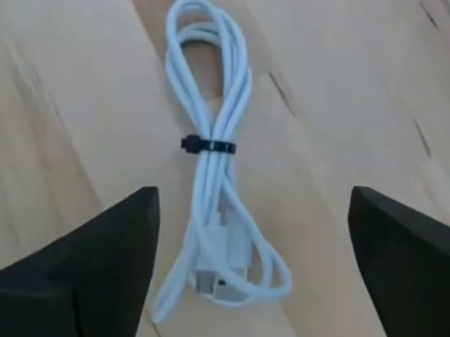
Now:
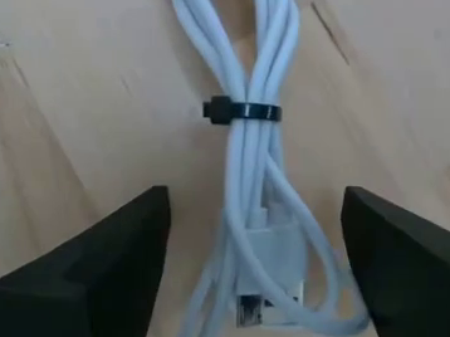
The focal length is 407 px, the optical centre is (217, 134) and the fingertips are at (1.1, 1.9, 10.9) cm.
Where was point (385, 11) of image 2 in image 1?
[324, 80]
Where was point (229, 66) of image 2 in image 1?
[200, 113]
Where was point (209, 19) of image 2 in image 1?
[187, 79]
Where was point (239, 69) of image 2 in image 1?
[208, 116]
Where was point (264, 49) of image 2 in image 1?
[226, 102]
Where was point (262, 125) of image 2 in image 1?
[221, 155]
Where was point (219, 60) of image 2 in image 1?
[193, 109]
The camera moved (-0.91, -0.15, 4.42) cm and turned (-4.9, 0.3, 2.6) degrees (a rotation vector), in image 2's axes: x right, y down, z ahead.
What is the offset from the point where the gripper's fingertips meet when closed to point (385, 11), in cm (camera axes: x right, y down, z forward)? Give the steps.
Same point in image 1: (324, 80)
Lens distortion: small
Without the rotation = (324, 80) rotated by (4.9, -0.3, -2.6) degrees = (320, 39)
Parallax in x = 320 - 385 = -65 px
Pixels from centre = 320 - 217 = 103 px
Depth = (focal length * move right - pixels from centre * move ahead) / parallax = (407 * (-0.91) - 103 * 4.42) / (-65) = (-370.37 - 455.26) / (-65) = -825.63 / (-65) = 12.7 cm
Right of the camera = (x - centre x) * depth / focal length = (385 - 217) * 12.7 / 407 = 5.2 cm
Down from the camera = (y - centre y) * depth / focal length = (11 - 134) * 12.7 / 407 = -3.8 cm
From the fingertips = (right, down, depth) - fingertips = (5.2, -3.8, 12.7) - (1.1, 1.9, 10.9) = (4.1, -5.7, 1.8) cm
Would the fingertips close on that exact spot? no
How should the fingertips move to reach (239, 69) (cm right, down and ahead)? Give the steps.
Same point in image 1: (208, 116)
Lens distortion: small
Without the rotation = (208, 116) rotated by (4.9, -0.3, -2.6) degrees = (204, 81)
Parallax in x = 204 - 239 = -35 px
Pixels from centre = 204 - 217 = -13 px
Depth = (focal length * move right - pixels from centre * move ahead) / parallax = (407 * (-0.91) - (-13) * 4.42) / (-35) = (-370.37 - (-57.46)) / (-35) = -312.91 / (-35) = 8.9 cm
Right of the camera = (x - centre x) * depth / focal length = (239 - 217) * 8.9 / 407 = 0.5 cm
Down from the camera = (y - centre y) * depth / focal length = (69 - 134) * 8.9 / 407 = -1.4 cm
From the fingertips = (right, down, depth) - fingertips = (0.5, -1.4, 8.9) - (1.1, 1.9, 10.9) = (-0.6, -3.3, -2.0) cm
Would the fingertips close on that exact spot? no
